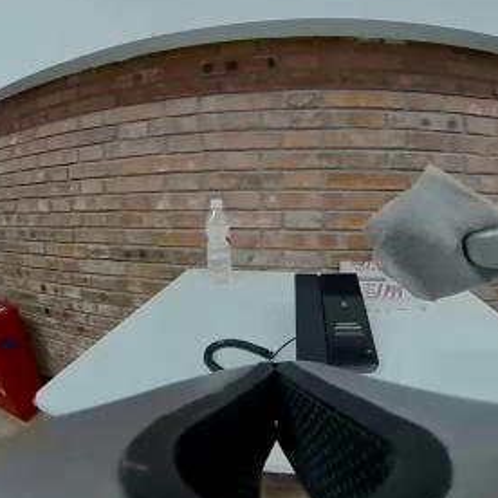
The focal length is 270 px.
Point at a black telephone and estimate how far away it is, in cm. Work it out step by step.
Pixel: (332, 331)
Edges: (296, 322), (368, 322)
Size in the image = 368 - 296 = 72 px
Actual size: about 11.6 cm
Distance from the camera = focal length * actual size / size in the image = 270 * 11.6 / 72 = 43.5 cm
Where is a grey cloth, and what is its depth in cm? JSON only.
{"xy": [417, 231], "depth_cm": 18.6}
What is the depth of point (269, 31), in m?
0.638
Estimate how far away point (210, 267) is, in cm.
71.9
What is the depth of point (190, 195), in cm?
82.7
